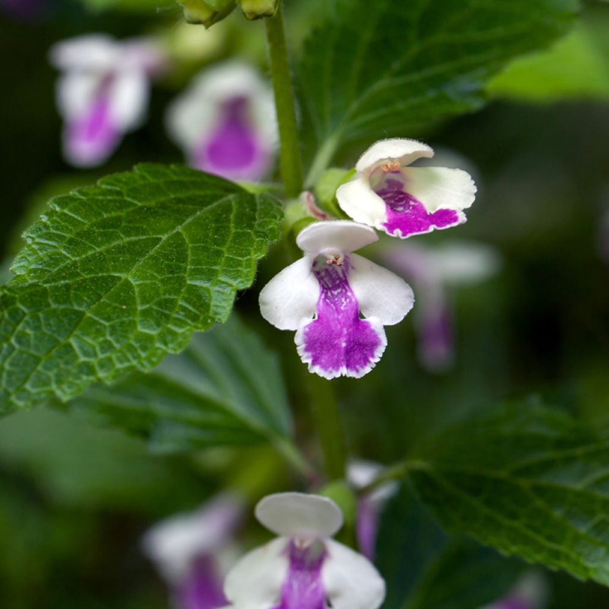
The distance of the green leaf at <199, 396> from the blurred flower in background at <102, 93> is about 151 mm.
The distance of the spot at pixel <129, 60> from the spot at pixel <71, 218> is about 190 mm.
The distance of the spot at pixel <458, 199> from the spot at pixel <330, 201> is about 20 mm.
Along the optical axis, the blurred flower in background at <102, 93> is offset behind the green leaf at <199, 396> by 126 mm.
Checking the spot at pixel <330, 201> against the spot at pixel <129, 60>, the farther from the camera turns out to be the spot at pixel <129, 60>.
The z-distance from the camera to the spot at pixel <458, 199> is 192 mm.
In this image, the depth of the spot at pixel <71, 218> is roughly 190 mm.
